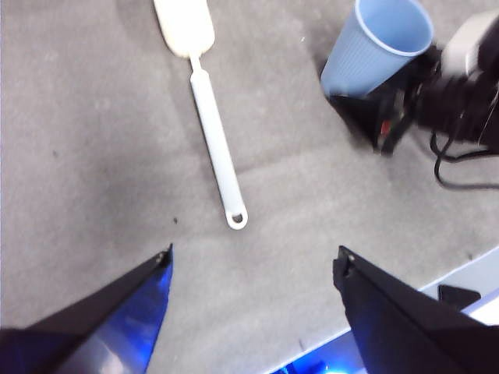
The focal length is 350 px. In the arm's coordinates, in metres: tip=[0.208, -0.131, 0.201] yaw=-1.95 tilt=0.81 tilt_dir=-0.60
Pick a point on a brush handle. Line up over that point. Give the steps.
Brush handle: at (236, 214)
Going straight down, the gripper lands at: (203, 310)
Offset right in the image ≈ 0.026 m
Offset up in the image ≈ 0.087 m
Image right, in the arm's axes = (cos(yaw), sin(yaw)) = (cos(-1.95), sin(-1.95)) = (-0.370, -0.929)
Image up, in the arm's axes = (-sin(yaw), cos(yaw)) = (0.929, -0.370)
Move = offset right × image right + offset up × image up = 0.026 × (-0.370, -0.929) + 0.087 × (0.929, -0.370) = (0.071, -0.056) m
Goal = tip + move = (0.208, -0.131) + (0.071, -0.056) = (0.279, -0.187) m
Length of the move = √(0.071² + (-0.056)²) = 0.090 m
Lined up to begin with (within 0.02 m)? 0.090 ≥ 0.02, so no
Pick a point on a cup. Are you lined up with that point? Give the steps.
Cup: at (385, 33)
Going straight down, the gripper lands at: (203, 310)
Offset right in the image ≈ 0.173 m
Offset up in the image ≈ 0.282 m
Image right, in the arm's axes = (cos(yaw), sin(yaw)) = (cos(-1.95), sin(-1.95)) = (-0.370, -0.929)
Image up, in the arm's axes = (-sin(yaw), cos(yaw)) = (0.929, -0.370)
Move = offset right × image right + offset up × image up = 0.173 × (-0.370, -0.929) + 0.282 × (0.929, -0.370) = (0.198, -0.265) m
Goal = tip + move = (0.208, -0.131) + (0.198, -0.265) = (0.406, -0.396) m
Length of the move = √(0.198² + (-0.265)²) = 0.331 m
Lined up (within 0.02 m)? 0.331 ≥ 0.02, so no
